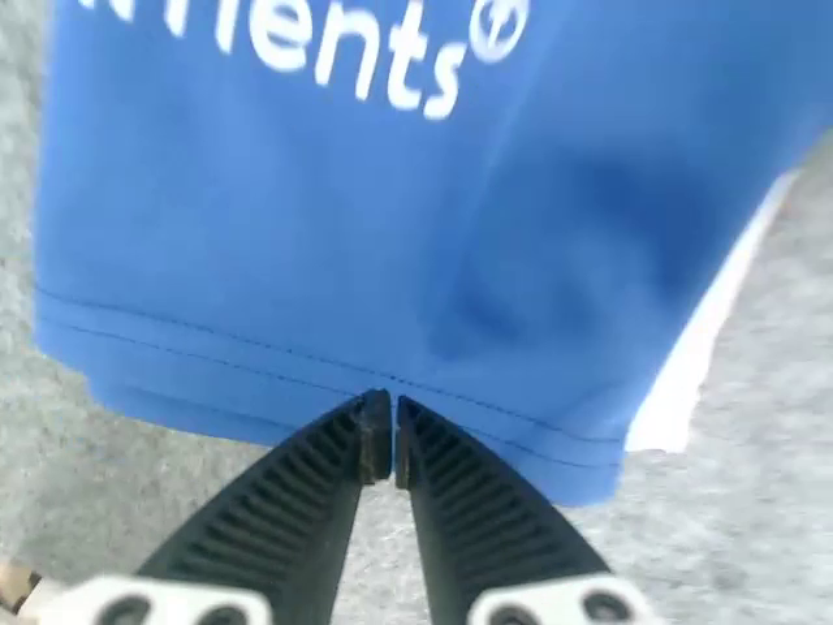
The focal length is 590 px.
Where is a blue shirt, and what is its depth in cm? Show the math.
Position in the image: (473, 207)
Edge pixels: (35, 251), (726, 251)
Size in the image = 726 - 35 = 691 px
Physical size ≈ 15.1 cm
Distance = focal length · physical size / size in the image = 590 · 15.1 / 691 = 12.9 cm
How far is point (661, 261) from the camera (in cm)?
13.2
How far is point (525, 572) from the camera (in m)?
0.084
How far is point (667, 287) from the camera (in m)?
0.135
